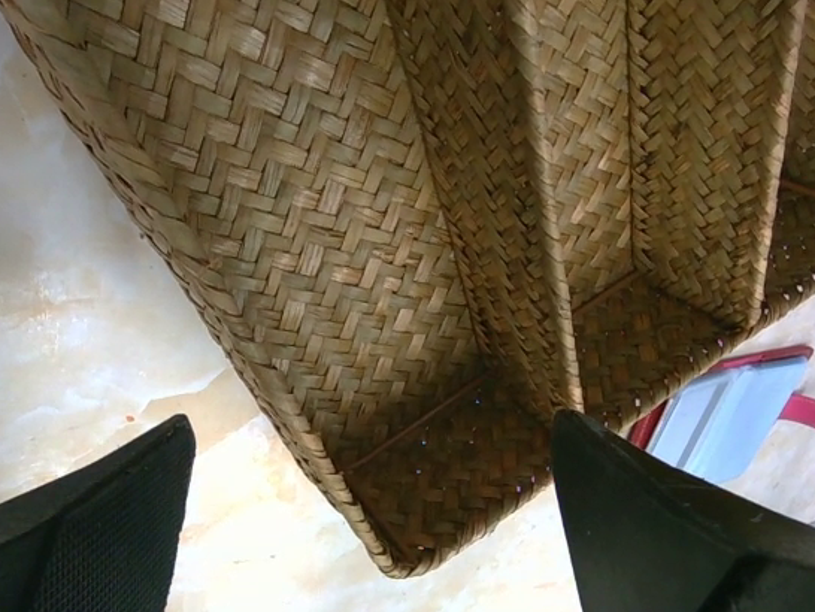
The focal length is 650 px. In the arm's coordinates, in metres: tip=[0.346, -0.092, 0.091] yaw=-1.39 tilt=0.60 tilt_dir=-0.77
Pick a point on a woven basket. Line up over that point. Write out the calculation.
Woven basket: at (485, 194)
Going straight down, the gripper lands at: (264, 301)
Offset right in the picture ≈ 0.057 m
Offset up in the picture ≈ 0.035 m
Picture right, in the arm's axes = (cos(yaw), sin(yaw)) = (cos(-1.39), sin(-1.39)) = (0.180, -0.984)
Picture up, in the arm's axes = (-sin(yaw), cos(yaw)) = (0.984, 0.180)
Move = offset right · picture right + offset up · picture up = 0.057 · (0.180, -0.984) + 0.035 · (0.984, 0.180) = (0.045, -0.050) m
Target = tip + move = (0.346, -0.092) + (0.045, -0.050) = (0.391, -0.142) m
Distance to move = √(0.045² + (-0.050)²) = 0.067 m
Lined up before the move (within 0.02 m)? 0.067 ≥ 0.02, so no
